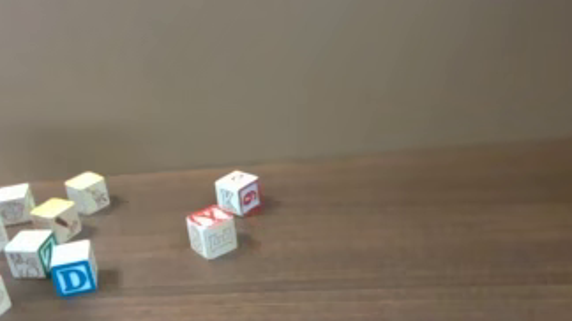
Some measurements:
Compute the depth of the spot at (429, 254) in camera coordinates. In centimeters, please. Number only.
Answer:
44.4
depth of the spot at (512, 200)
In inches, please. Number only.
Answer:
20.1
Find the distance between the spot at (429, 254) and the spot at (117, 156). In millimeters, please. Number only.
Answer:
365
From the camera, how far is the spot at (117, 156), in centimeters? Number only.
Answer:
63.6
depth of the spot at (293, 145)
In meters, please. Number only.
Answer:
0.631
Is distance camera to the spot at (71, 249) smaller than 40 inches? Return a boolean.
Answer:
True
